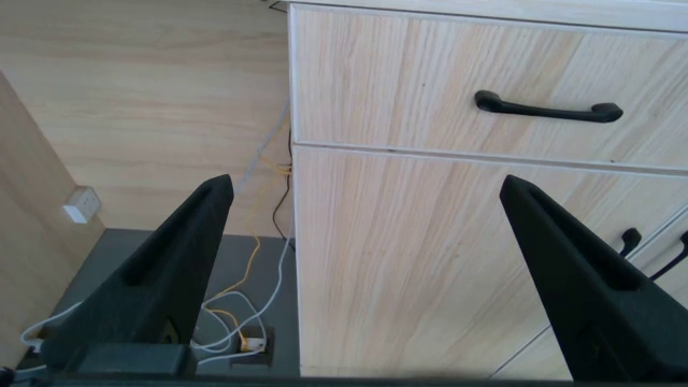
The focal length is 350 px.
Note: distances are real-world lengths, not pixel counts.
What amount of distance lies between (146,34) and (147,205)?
22.13 inches

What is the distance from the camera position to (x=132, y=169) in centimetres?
102.5

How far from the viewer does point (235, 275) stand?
1.125m

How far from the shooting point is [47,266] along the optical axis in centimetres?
100.8

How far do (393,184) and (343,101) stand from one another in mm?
110

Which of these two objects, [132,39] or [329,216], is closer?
[329,216]

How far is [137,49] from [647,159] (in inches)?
35.04

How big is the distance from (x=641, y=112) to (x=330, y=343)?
22.92 inches

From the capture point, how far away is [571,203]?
38.5 cm

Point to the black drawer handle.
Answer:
(549, 112)

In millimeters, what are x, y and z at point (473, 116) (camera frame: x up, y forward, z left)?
(86, 317, -121)

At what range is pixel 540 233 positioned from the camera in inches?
4.21

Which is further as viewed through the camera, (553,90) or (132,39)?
(132,39)

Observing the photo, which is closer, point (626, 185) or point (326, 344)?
point (626, 185)

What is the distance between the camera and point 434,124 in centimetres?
32.5

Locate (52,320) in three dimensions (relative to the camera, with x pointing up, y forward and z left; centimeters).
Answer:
(-29.2, 103.5, 79.5)

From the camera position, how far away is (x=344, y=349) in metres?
0.714

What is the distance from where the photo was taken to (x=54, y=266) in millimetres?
1029
